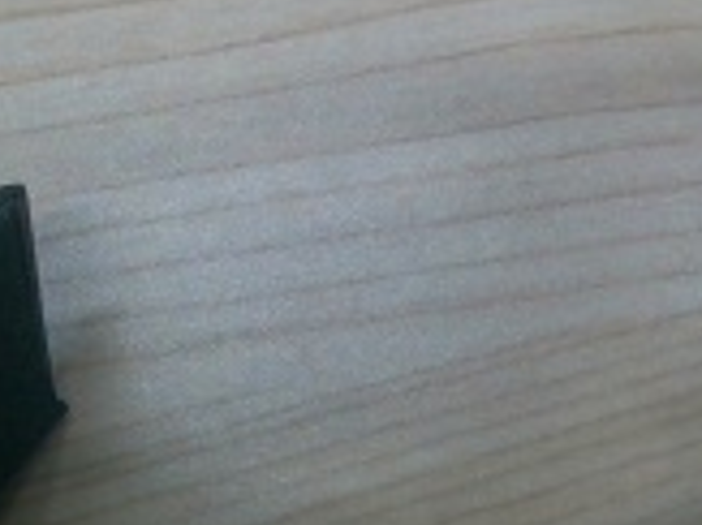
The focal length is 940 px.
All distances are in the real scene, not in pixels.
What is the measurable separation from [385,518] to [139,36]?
0.064 metres

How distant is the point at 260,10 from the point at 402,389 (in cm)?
5.1

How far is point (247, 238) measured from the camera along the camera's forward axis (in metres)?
0.105

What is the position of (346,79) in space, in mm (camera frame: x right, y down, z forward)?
(0, -22, 111)

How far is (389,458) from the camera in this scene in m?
0.095

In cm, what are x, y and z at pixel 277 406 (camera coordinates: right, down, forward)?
(-0.7, 1.5, 9.8)

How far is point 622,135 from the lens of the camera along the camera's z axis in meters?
0.107

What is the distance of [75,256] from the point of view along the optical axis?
0.105m

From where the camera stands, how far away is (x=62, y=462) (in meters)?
0.097

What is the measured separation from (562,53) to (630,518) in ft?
0.177

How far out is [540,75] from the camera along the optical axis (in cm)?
11.0

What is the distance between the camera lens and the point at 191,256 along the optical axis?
0.343 ft

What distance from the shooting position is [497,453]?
0.311 feet

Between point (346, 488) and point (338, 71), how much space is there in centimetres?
4.9

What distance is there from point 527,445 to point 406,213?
28 millimetres

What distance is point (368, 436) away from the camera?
0.316 feet

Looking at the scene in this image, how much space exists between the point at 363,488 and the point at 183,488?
0.059 feet

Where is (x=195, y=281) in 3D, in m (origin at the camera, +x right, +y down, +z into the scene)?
(-0.017, 0.002, 0.103)
